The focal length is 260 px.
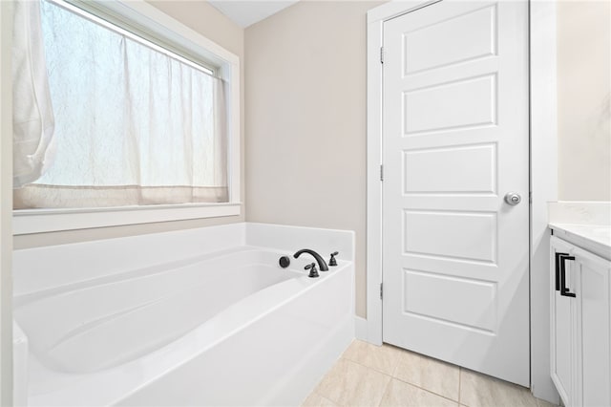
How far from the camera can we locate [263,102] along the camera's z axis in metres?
2.24

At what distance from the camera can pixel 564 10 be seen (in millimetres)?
1239

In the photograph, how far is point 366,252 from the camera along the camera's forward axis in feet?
5.78

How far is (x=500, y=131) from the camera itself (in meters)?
1.37

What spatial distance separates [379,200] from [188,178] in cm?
137

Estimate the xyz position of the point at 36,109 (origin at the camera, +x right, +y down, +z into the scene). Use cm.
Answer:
(-72, -25, 70)

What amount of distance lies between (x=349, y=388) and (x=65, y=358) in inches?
49.9

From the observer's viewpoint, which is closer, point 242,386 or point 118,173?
point 242,386

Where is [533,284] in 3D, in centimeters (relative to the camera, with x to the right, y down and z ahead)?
(113, 40, 130)

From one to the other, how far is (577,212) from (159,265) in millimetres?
2248

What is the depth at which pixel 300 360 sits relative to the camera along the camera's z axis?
1234 mm

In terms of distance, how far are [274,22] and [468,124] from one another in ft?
5.63

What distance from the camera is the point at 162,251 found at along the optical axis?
5.60 feet

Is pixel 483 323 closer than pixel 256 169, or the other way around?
pixel 483 323

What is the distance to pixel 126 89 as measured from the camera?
158 centimetres

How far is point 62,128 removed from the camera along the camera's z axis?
1321mm

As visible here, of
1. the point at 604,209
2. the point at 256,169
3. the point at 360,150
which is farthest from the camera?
the point at 256,169

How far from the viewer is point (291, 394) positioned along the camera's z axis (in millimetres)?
1178

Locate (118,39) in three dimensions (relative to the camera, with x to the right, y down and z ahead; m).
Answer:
(-1.10, -0.96, 1.55)

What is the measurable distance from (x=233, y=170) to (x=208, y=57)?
35.7 inches

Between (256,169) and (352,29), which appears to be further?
(256,169)

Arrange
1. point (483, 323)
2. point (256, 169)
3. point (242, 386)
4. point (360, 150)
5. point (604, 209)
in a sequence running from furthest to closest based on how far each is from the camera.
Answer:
point (256, 169)
point (360, 150)
point (483, 323)
point (604, 209)
point (242, 386)

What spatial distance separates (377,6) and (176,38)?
138 cm
